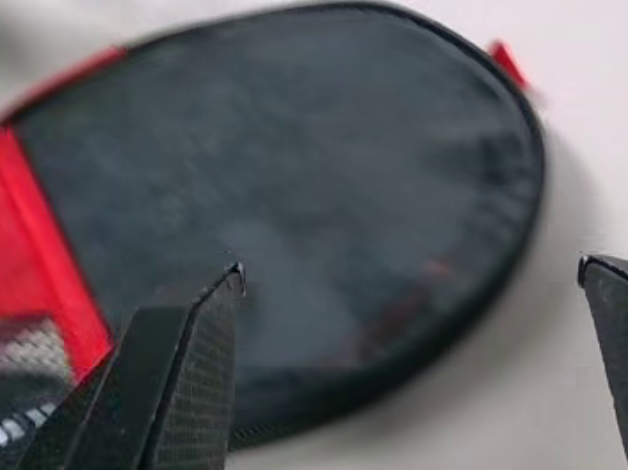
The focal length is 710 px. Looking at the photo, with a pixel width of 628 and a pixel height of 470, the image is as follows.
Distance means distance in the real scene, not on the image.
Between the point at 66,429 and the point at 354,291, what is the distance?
5.33 inches

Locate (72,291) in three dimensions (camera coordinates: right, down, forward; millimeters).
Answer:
(-72, 17, 211)

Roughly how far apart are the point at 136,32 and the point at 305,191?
0.150 metres

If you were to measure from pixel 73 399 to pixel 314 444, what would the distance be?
0.127 meters

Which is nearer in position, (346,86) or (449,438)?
(449,438)

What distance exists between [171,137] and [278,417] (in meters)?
0.111

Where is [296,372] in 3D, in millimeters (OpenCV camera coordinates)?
(-4, 36, 182)

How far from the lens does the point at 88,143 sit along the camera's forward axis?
0.814 feet

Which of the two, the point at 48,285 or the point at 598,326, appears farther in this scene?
the point at 48,285

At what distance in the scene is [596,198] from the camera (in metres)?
0.238

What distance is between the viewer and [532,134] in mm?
228

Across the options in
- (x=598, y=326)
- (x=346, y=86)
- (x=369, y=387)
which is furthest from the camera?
(x=346, y=86)

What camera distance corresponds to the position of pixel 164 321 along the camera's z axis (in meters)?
0.080

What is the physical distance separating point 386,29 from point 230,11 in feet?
0.309

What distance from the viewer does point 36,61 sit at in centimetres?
31.6

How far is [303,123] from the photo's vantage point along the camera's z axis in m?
0.241

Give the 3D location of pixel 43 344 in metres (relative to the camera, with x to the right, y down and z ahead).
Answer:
(-0.077, 0.031, 0.202)

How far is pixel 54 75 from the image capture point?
30.8 centimetres

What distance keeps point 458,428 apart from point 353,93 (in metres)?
0.121

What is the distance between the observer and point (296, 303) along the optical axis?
0.199 m

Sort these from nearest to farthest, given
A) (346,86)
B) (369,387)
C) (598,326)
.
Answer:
(598,326) < (369,387) < (346,86)

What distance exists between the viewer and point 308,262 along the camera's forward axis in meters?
0.206

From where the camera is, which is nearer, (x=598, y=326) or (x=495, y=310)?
(x=598, y=326)
